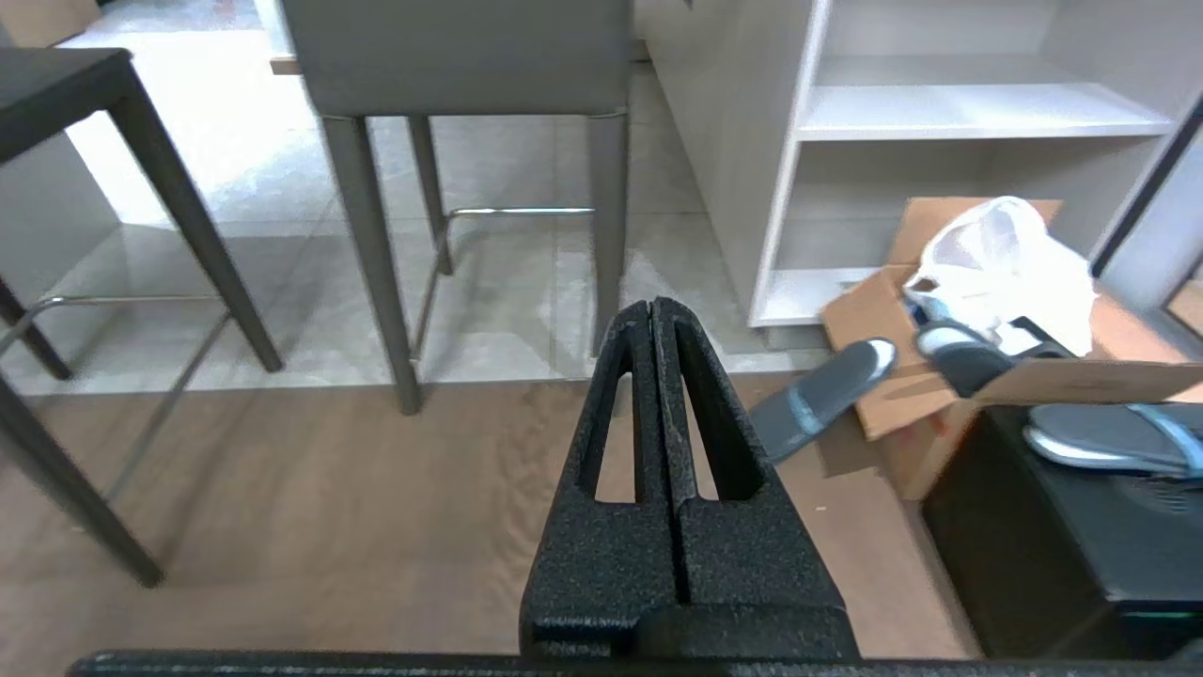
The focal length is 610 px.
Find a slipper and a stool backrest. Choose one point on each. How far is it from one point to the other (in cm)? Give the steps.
Slipper: at (795, 415), depth ≈ 90.5 cm
Stool backrest: at (398, 57), depth ≈ 66.1 cm
Difference in the image plane ≈ 66.0 cm
Depth difference = 90.5 − 66.1 = 24.4 cm
Straight-line distance = √(difference in the image plane² + depth difference²) = √(66.0² + 24.4²) = 70.4 cm
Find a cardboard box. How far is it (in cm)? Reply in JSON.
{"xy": [916, 417], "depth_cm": 79.5}
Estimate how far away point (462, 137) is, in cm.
188.3
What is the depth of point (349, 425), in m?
1.03
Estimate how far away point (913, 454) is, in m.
0.88
